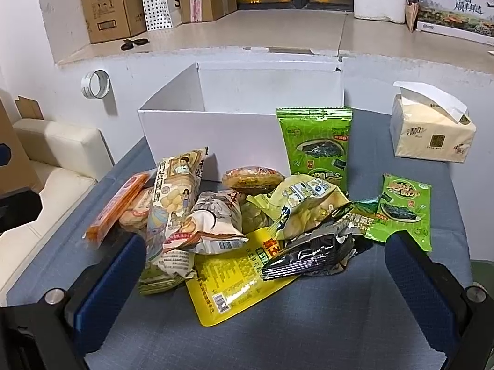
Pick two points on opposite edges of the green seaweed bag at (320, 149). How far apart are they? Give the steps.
True span ~ 7.0 cm
Opposite edges: (285, 149), (347, 149)
Span in the image = 347 - 285 = 62 px
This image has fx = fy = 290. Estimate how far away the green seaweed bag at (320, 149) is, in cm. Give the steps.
Depth = focal length * true span / span in the image = 290 * 7.0 / 62 = 32.7 cm
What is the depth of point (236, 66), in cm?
52.3
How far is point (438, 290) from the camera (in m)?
0.065
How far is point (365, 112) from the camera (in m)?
0.560
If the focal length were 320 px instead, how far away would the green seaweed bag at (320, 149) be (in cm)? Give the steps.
Depth = focal length * true span / span in the image = 320 * 7.0 / 62 = 36.1 cm
